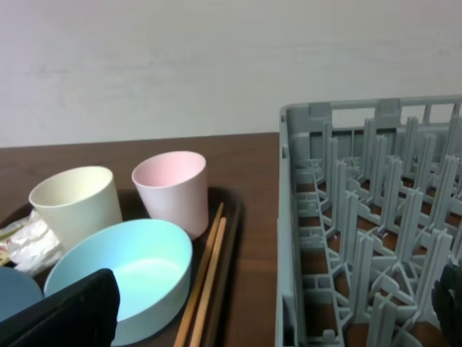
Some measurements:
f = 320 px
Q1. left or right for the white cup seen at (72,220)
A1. Going by the photo, left.

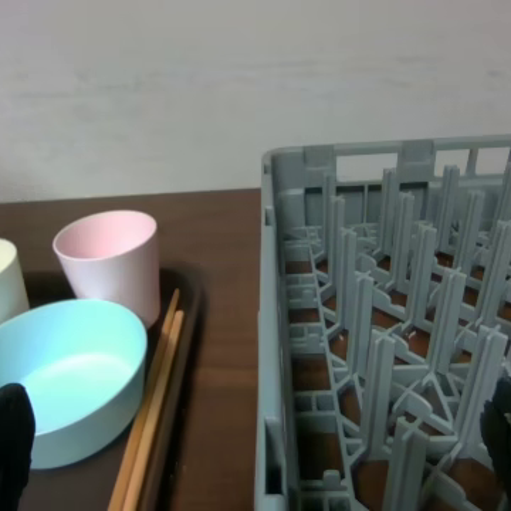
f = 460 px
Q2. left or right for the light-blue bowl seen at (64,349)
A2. Going by the photo, left.

